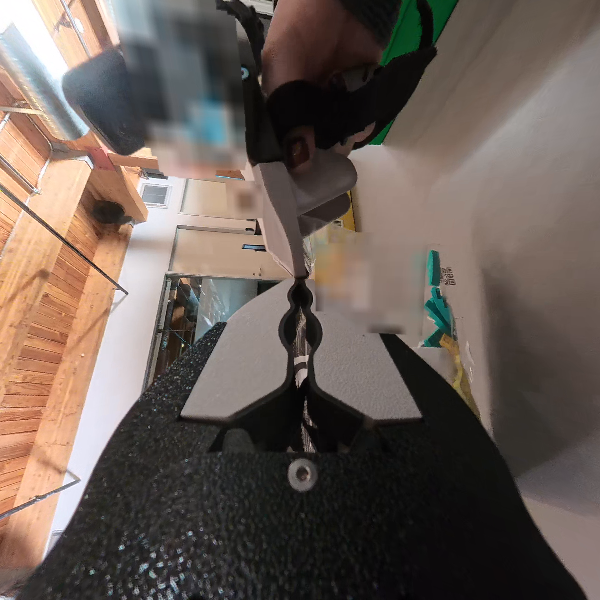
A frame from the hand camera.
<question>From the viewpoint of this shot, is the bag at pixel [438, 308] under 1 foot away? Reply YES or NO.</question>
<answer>YES.</answer>
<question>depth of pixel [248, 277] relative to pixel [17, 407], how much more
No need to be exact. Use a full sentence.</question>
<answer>The front-to-back separation from pixel [17, 407] back to pixel [248, 277] is 5 feet.</answer>
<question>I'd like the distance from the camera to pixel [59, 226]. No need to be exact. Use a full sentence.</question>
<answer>Pixel [59, 226] has a depth from the camera of 9 feet.</answer>
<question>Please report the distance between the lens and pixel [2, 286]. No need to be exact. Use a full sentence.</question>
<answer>Pixel [2, 286] sits 8 feet from the camera.</answer>
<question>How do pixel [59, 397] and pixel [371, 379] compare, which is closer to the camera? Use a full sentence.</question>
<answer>For pixel [59, 397] versus pixel [371, 379], closer to the camera is pixel [371, 379].</answer>
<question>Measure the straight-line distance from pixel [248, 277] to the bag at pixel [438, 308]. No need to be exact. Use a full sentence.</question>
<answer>Taking depth into account, pixel [248, 277] and the bag at pixel [438, 308] are 14 feet apart.</answer>
